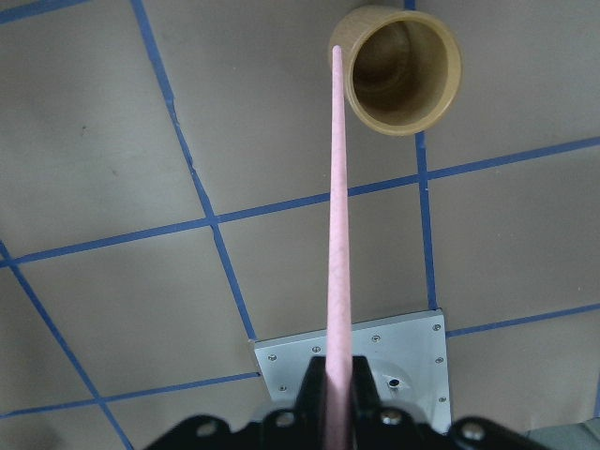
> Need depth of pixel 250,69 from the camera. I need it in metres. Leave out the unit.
0.413
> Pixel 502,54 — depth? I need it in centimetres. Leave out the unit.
41.6
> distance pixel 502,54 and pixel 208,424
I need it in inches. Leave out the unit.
16.9
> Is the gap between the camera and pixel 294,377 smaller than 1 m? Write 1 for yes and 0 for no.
1
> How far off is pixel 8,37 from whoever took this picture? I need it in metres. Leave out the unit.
0.390
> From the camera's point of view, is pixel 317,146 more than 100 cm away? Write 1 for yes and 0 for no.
0
